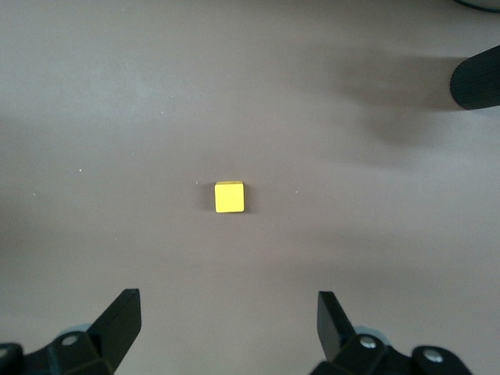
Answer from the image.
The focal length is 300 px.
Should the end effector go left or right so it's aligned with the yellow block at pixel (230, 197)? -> left
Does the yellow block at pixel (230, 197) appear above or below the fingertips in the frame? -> above
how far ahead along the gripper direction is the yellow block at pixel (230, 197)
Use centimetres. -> 37
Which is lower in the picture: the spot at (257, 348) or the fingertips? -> the spot at (257, 348)
